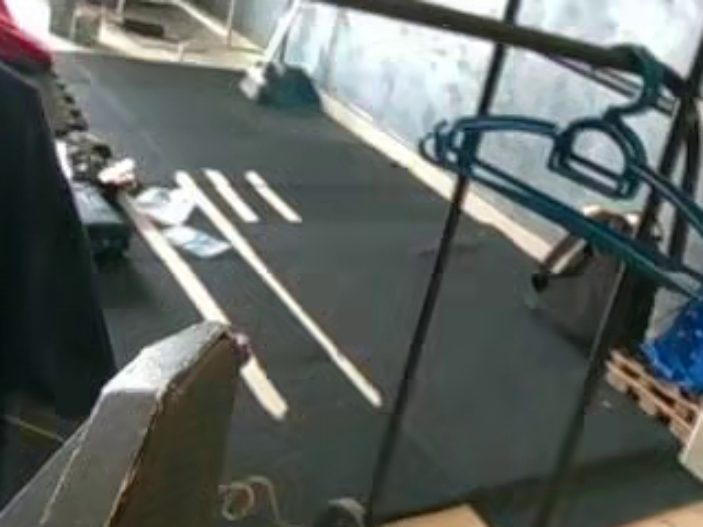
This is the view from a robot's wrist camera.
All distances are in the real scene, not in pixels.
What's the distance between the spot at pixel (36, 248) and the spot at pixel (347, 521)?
around 91.3 centimeters

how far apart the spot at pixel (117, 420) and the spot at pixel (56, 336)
around 48.6 centimeters

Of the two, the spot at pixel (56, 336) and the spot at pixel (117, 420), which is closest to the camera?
the spot at pixel (117, 420)

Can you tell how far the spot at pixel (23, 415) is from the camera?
around 54.8 centimeters

